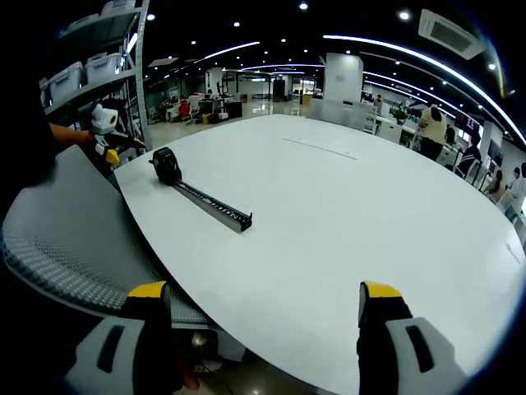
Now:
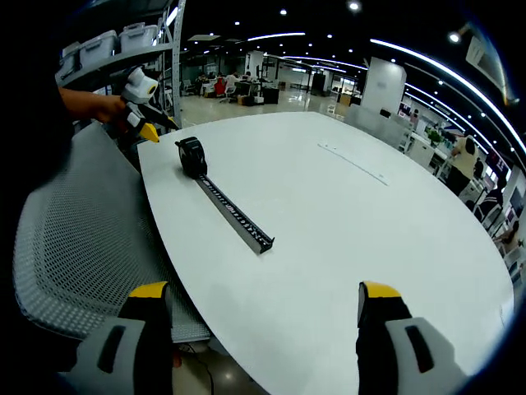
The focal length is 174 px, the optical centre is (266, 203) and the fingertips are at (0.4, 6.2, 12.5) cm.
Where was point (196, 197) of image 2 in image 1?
[174, 200]
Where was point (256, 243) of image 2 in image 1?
[236, 223]
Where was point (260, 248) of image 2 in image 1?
[240, 226]
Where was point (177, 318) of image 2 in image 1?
[177, 313]
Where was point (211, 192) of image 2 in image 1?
[188, 193]
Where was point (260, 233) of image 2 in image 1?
[238, 213]
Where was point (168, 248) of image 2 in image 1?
[156, 251]
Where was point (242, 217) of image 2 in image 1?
[219, 205]
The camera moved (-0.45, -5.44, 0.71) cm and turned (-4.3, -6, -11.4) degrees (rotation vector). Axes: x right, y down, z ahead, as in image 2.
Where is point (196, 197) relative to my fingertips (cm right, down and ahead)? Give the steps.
Match in image 1: (174, 200)
Lens distortion: too large to triangulate
Estimated depth: about 33.6 cm
Right of the camera: about -14.4 cm
Down from the camera: about -1.1 cm
From the fingertips = (right, down, depth) - fingertips = (-14.4, -1.1, 33.6) - (0.4, 6.2, 12.5) = (-14.8, -7.3, 21.1) cm
If I closed now, would that point be between the fingertips? no
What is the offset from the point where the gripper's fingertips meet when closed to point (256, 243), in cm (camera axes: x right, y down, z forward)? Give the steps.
Match in image 1: (236, 223)
Lens distortion: small
Corrected for the turn = (236, 223) rotated by (4.3, 6, 11.4) degrees = (252, 205)
Parallax in y = 205 - 243 = -38 px
Pixels from centre = 205 - 203 = 2 px
Depth = (focal length * move down - pixels from centre * move ahead) / parallax = (174 * (-5.44) - 2 * 0.71) / (-38) = (-946.56 - 1.42) / (-38) = -947.98 / (-38) = 24.9 cm
Right of the camera = (x - centre x) * depth / focal length = (256 - 266) * 24.9 / 174 = -1.4 cm
Down from the camera = (y - centre y) * depth / focal length = (243 - 203) * 24.9 / 174 = 5.7 cm
From the fingertips = (right, down, depth) - fingertips = (-1.4, 5.7, 24.9) - (0.4, 6.2, 12.5) = (-1.8, -0.5, 12.4) cm
If I closed now, would that point be between the fingertips? no
